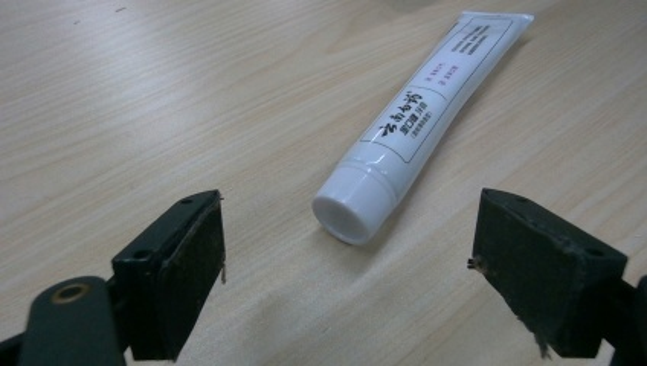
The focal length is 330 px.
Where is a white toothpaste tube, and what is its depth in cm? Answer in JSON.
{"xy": [365, 188], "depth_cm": 12.2}
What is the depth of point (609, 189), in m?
0.152
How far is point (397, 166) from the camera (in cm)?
12.9
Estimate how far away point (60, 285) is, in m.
0.065
